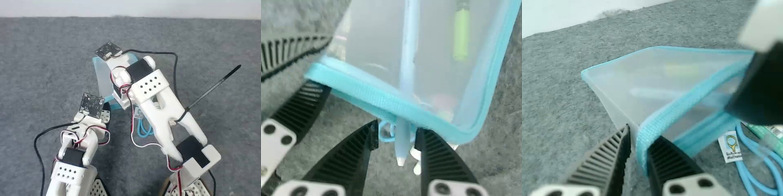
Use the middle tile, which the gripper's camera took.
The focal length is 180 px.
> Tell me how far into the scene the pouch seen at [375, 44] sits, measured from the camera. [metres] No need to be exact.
Its depth is about 0.18 metres.
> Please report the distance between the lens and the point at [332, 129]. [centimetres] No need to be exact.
Maybe 24 centimetres.
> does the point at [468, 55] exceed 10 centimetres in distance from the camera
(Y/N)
Y.
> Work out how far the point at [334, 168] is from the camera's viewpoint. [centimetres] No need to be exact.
Around 9 centimetres.
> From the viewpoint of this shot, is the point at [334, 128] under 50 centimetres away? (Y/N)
Y.
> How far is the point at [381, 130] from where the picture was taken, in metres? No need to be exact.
Somewhere near 0.24 metres.
